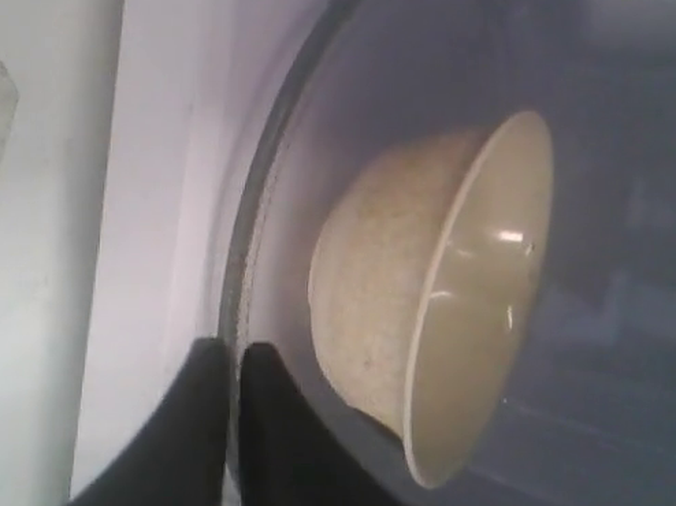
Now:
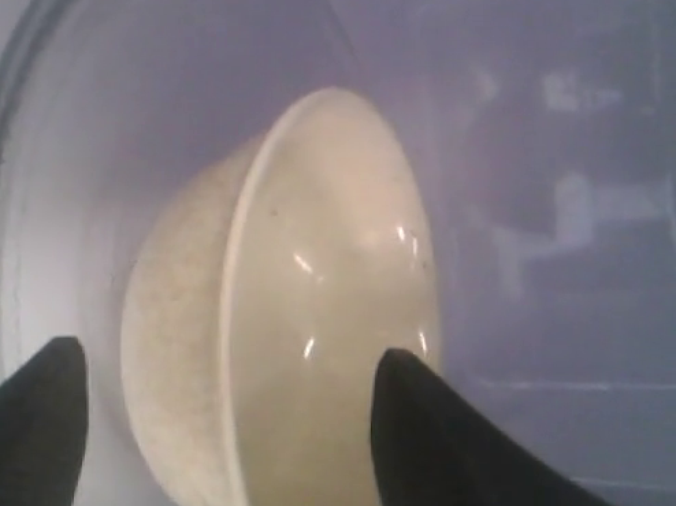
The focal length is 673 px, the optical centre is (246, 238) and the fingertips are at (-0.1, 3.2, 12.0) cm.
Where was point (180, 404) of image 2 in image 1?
[379, 287]
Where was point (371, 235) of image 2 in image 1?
[501, 235]
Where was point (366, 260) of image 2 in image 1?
[492, 252]
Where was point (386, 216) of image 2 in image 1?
[516, 224]
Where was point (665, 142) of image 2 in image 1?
out of view
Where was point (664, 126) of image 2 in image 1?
out of view
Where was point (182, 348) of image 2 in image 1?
[394, 250]
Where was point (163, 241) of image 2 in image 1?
[390, 176]
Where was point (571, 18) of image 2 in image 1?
out of view
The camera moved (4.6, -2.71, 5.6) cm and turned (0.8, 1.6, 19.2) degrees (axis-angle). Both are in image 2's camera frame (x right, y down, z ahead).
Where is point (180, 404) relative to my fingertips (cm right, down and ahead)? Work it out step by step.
Same point in image 1: (379, 287)
Lens distortion: small
Without the rotation = (379, 287) rotated by (-0.8, -1.6, -19.2) degrees = (370, 253)
Parallax in x = 370 - 180 = 190 px
Pixels from centre = 370 - 246 = 124 px
Depth = (focal length × move right - pixels from centre × move ahead) / parallax = (673 × 4.6 - 124 × 5.6) / 190 = (3095.8 - 694.4) / 190 = 2401.4 / 190 = 12.6 cm
Right of the camera = (x - centre x) × depth / focal length = (180 - 246) × 12.6 / 673 = -1.2 cm
Down from the camera = (y - centre y) × depth / focal length = (404 - 238) × 12.6 / 673 = 3.1 cm
Offset = (right, down, depth) - fingertips = (-1.2, 3.1, 12.6) - (-0.1, 3.2, 12.0) = (-1.1, -0.1, 0.6) cm
Would closing now pinch that exact spot? maybe
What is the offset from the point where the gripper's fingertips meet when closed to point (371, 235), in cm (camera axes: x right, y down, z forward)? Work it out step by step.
Same point in image 1: (501, 235)
Lens distortion: small
Without the rotation = (501, 235) rotated by (-0.8, -1.6, -19.2) degrees = (466, 165)
Parallax in x = 466 - 371 = 95 px
Pixels from centre = 466 - 246 = 220 px
Depth = (focal length × move right - pixels from centre × move ahead) / parallax = (673 × 4.6 - 220 × 5.6) / 95 = (3095.8 - 1232) / 95 = 1863.8 / 95 = 19.6 cm
Right of the camera = (x - centre x) × depth / focal length = (371 - 246) × 19.6 / 673 = 3.6 cm
Down from the camera = (y - centre y) × depth / focal length = (235 - 238) × 19.6 / 673 = -0.1 cm
Offset = (right, down, depth) - fingertips = (3.6, -0.1, 19.6) - (-0.1, 3.2, 12.0) = (3.7, -3.3, 7.6) cm
Would closing now pinch that exact spot? no
